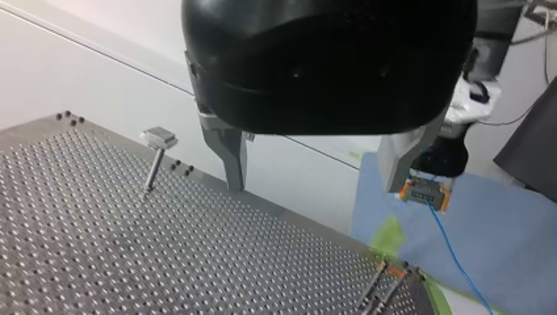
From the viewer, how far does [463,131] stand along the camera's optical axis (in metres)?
0.421

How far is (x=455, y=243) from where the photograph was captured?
1.080 meters

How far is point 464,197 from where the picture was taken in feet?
3.934

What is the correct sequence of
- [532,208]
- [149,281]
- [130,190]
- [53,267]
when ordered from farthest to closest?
[532,208] → [130,190] → [149,281] → [53,267]

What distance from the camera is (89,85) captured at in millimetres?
1289

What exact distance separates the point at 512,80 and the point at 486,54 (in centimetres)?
106.5

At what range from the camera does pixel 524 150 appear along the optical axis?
1.321m

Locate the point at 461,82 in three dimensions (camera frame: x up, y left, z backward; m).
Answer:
(0.089, -0.180, -0.404)

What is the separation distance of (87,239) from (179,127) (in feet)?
2.709

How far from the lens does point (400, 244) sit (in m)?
0.870

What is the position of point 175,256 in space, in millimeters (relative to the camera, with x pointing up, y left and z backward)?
(-121, 150, -557)

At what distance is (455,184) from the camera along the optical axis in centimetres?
123.2

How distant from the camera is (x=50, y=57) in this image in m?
1.271

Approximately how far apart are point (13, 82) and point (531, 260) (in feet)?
5.421

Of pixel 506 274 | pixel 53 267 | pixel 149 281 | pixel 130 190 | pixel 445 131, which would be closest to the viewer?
pixel 445 131

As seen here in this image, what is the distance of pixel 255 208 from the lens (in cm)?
79.4

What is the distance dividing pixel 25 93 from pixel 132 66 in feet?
1.278

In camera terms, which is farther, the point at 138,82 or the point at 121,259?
the point at 138,82

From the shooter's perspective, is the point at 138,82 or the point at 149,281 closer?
the point at 149,281

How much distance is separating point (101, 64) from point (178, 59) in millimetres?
265

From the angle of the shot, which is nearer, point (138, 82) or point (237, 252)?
point (237, 252)

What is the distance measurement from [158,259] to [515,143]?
1276 millimetres

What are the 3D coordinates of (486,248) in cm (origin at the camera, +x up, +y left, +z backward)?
(-21.2, -54.8, -108.0)
